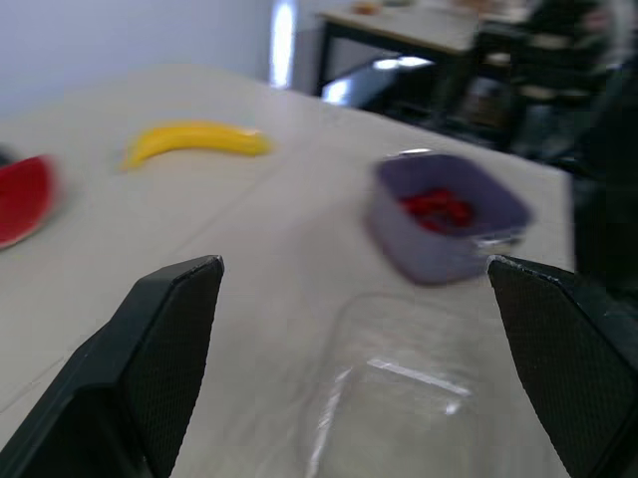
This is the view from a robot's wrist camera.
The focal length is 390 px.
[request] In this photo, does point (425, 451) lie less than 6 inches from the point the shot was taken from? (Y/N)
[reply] N
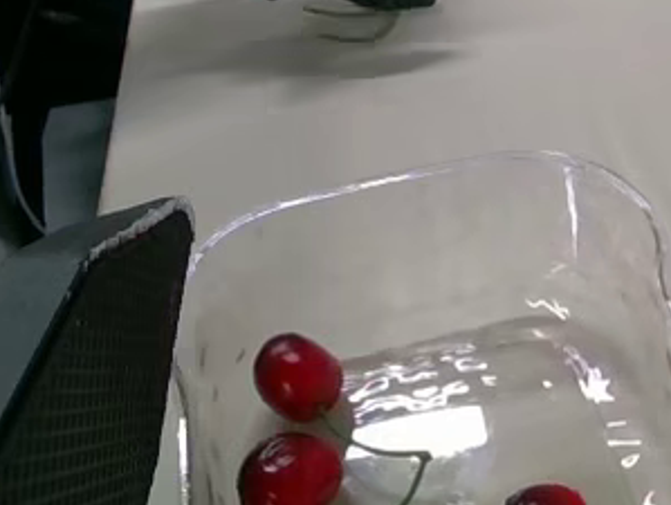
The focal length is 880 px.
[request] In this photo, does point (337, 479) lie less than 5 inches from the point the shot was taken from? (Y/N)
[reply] N
